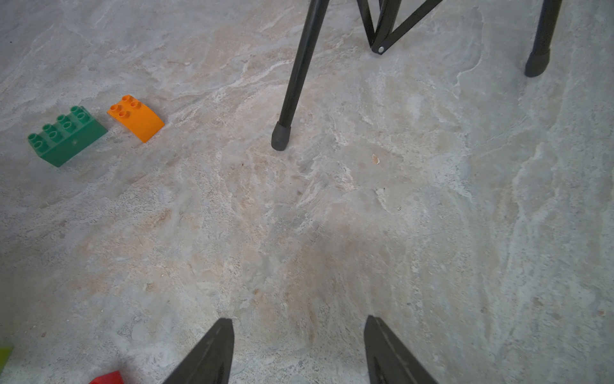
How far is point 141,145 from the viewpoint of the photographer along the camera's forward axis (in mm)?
252

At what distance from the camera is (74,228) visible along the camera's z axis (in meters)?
0.215

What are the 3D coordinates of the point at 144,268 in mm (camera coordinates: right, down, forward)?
(-139, 55, 195)

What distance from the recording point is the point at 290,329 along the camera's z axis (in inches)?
6.69

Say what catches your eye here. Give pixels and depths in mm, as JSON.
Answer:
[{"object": "rounded-top orange plastic brick", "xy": [136, 118], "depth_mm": 243}]

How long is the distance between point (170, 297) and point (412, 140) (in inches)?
10.83

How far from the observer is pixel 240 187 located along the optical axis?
0.223 metres

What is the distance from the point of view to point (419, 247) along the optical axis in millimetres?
189

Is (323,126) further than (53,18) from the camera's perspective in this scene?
No

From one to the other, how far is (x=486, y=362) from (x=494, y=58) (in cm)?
32.2

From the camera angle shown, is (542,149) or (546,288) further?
(542,149)

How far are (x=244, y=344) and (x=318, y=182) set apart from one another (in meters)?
0.146

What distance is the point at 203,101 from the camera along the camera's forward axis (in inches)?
10.87

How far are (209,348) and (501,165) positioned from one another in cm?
28.5

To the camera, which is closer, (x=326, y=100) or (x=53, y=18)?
(x=326, y=100)

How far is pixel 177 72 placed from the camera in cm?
30.1

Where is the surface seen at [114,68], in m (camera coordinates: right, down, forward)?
(-0.263, -0.182, 0.311)

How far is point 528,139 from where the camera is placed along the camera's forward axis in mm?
225
